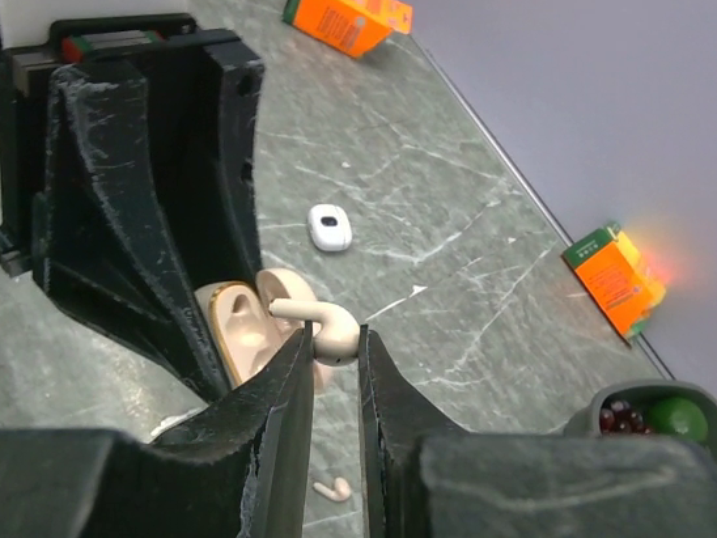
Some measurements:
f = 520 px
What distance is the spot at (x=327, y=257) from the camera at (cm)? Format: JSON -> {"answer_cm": 55.1}
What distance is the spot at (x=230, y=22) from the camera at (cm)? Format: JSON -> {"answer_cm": 66.2}
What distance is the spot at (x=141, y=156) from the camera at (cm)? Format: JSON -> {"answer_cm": 15.3}
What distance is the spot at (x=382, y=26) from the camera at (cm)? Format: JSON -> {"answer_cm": 69.7}
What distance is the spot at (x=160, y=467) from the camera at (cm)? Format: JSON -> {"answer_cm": 4.1}
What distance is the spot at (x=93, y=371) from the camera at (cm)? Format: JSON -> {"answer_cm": 39.5}
